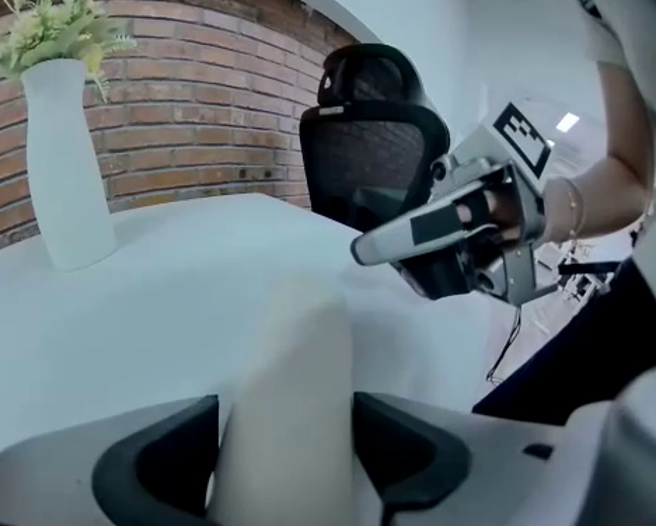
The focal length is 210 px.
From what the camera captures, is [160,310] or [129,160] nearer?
[160,310]

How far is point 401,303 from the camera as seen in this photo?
0.222 meters

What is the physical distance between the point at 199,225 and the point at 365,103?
42.3 centimetres

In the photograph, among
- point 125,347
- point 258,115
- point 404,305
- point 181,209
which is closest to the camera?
point 125,347

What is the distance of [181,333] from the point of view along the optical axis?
12.4 cm

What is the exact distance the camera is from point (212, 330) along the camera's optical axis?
0.134 metres

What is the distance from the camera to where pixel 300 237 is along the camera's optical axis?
0.326 metres

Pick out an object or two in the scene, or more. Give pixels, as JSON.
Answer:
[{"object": "glasses case", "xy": [295, 352]}]

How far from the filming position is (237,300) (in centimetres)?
16.9

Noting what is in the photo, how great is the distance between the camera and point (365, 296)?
217 millimetres

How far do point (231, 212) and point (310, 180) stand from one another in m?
0.416

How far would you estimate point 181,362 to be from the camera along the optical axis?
0.104 meters

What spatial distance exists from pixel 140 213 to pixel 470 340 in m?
0.553

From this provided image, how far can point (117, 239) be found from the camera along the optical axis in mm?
216

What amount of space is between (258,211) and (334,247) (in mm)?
201

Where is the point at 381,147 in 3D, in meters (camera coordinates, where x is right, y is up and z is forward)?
(0.127, 0.260, 0.464)

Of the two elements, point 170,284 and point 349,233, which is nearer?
point 170,284

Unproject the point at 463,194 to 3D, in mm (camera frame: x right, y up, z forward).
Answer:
(89, 46, 130)
